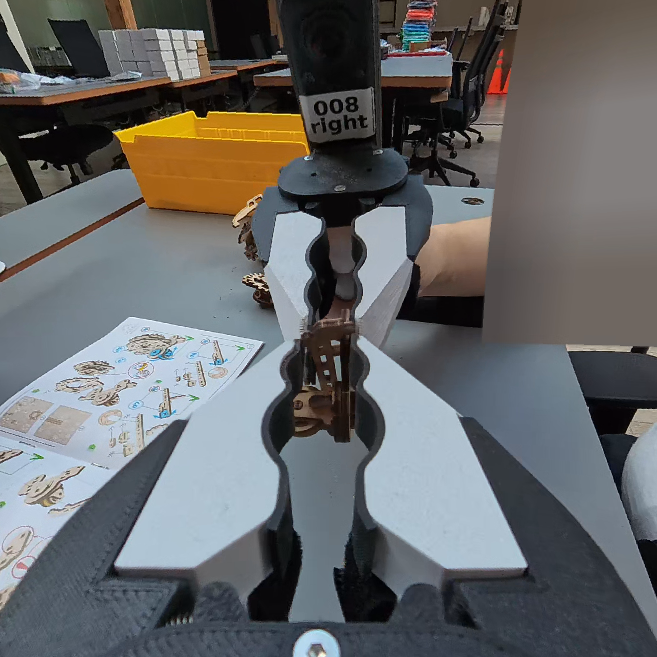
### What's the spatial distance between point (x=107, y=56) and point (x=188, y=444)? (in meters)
3.7 m

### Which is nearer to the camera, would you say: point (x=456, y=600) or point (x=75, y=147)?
Point (x=456, y=600)

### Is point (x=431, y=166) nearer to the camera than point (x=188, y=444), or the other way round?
Point (x=188, y=444)

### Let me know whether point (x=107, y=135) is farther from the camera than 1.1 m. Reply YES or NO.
YES

